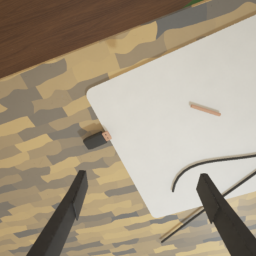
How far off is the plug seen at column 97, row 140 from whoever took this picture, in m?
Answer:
Roughly 0.235 m.
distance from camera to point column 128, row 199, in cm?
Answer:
Roughly 30.6 cm.
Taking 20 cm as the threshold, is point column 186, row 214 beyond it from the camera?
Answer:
Yes.
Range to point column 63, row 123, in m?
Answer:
Roughly 0.238 m.
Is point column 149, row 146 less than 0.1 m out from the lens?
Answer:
No.
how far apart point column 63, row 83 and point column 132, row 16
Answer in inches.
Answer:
Roughly 37.4 in.
